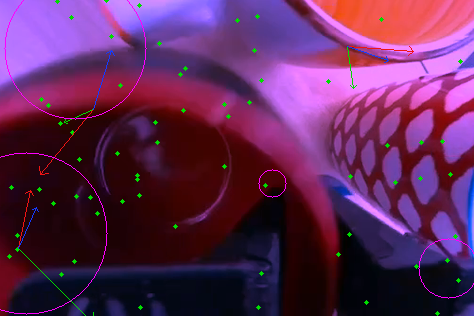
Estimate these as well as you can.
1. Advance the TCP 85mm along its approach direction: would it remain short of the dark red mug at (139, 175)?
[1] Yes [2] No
2
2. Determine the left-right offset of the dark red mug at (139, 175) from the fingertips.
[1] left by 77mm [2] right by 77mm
1
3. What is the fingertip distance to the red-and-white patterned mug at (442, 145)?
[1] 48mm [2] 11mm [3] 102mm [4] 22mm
1
